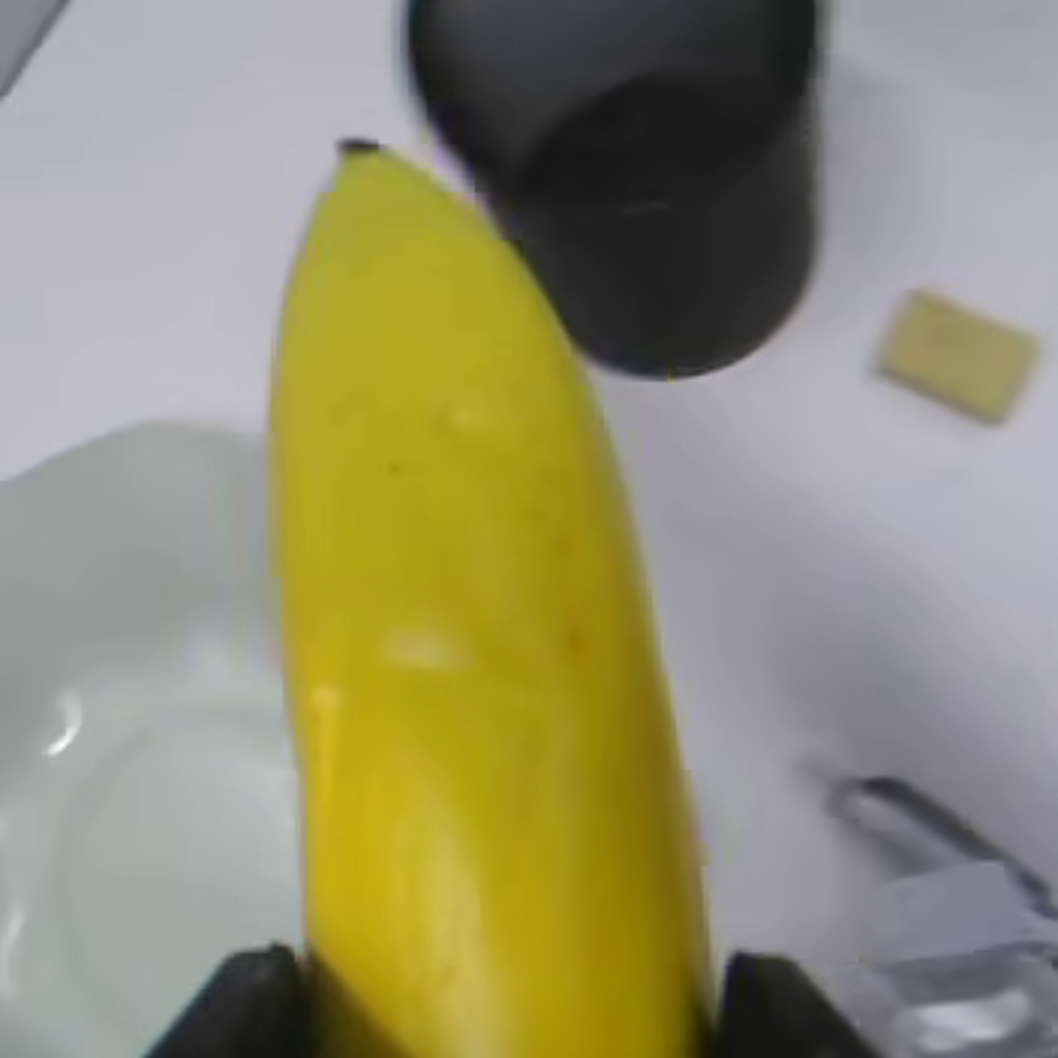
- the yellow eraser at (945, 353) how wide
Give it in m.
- 0.020 m
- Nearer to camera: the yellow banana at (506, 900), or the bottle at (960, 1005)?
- the yellow banana
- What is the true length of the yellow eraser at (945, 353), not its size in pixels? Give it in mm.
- 33 mm
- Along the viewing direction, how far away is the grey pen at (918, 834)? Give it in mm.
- 340 mm
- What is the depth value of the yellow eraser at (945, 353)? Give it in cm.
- 35.0 cm
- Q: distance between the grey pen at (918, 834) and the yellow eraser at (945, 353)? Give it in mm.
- 113 mm
